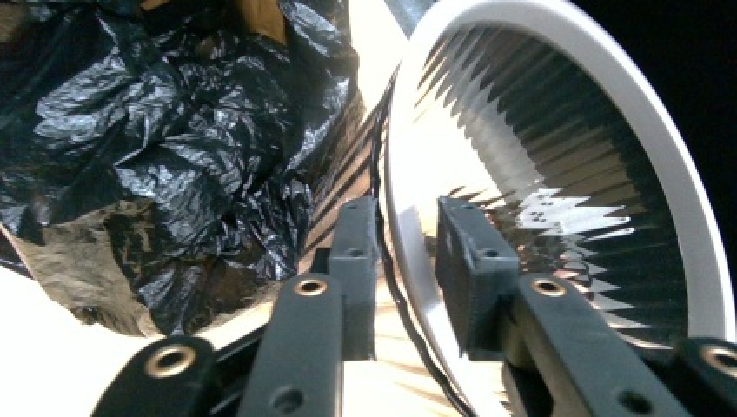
Input: does point <70, 334> sit further than 0.5 m away from the lens
True or false?
Output: false
Input: From where the camera is, is point <270, 178> the more distant one compared to point <183, 61>? True or false?
Output: false
Input: Is point <103, 372> nearer the camera than point <51, 176> is? True or false?
Output: false
Input: What distance separates point <494, 289> from the camera?
Output: around 0.075 m
Input: how far away is point <379, 26> from the camera in this shot
Output: around 0.500 m
Input: Any idea how far point <270, 178> is from point <103, 372>?
Output: around 0.214 m
